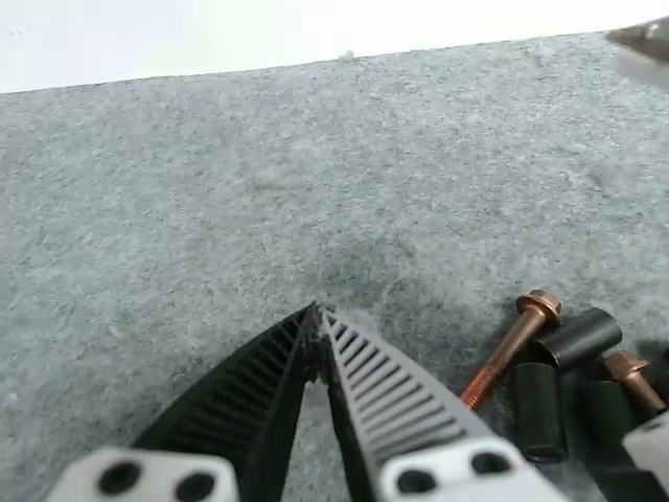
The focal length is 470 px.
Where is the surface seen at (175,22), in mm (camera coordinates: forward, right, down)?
(395, -133, -192)

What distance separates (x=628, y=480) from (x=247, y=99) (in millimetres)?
353

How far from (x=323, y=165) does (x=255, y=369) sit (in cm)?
21.9

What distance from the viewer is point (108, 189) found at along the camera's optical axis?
320 millimetres

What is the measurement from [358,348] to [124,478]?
57 millimetres

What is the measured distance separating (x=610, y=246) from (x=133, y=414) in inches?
9.41

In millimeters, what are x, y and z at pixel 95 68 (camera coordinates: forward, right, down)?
(427, -215, -166)

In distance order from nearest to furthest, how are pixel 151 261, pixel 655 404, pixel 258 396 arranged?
pixel 258 396
pixel 655 404
pixel 151 261

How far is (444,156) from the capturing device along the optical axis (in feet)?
0.990

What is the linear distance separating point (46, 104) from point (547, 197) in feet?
1.359

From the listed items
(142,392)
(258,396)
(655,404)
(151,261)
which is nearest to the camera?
(258,396)

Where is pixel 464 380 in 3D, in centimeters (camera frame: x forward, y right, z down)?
(19.8, 5.5, 5.3)

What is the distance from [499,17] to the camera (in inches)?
15.12

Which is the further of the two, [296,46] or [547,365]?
[296,46]

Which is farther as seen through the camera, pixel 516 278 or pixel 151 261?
pixel 151 261

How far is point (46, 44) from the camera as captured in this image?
1.348ft

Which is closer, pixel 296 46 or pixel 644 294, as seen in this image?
pixel 644 294

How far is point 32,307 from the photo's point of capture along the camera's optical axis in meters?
0.253

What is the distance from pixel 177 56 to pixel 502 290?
13.68 inches

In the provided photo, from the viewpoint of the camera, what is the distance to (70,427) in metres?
0.203

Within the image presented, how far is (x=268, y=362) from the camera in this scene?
112mm

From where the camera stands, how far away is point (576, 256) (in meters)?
0.235

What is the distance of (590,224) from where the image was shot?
0.815ft
